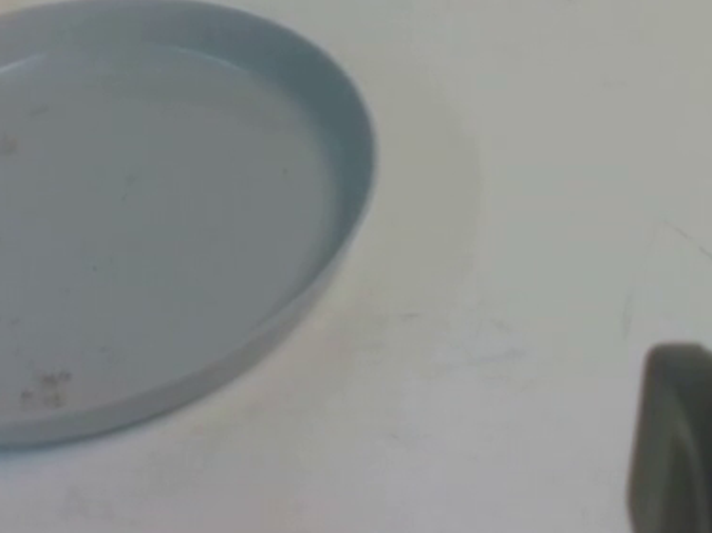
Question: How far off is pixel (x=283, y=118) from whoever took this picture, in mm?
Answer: roughly 362mm

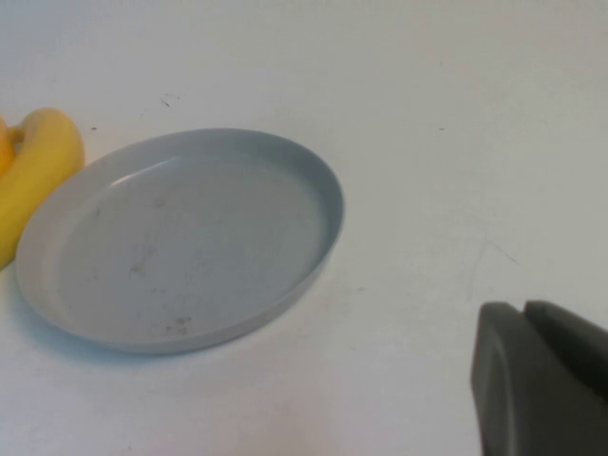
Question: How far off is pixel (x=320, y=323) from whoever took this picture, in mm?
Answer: roughly 288mm

